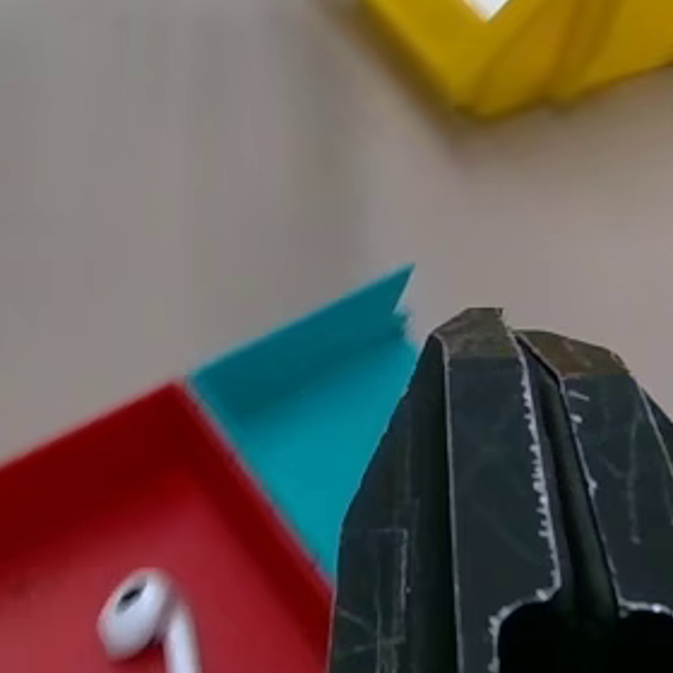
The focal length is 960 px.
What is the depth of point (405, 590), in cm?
6.0
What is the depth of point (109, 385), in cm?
25.4
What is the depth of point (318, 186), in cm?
31.8
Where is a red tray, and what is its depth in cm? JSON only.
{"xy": [8, 563], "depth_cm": 21.9}
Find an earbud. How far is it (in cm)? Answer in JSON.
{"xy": [143, 611], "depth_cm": 20.7}
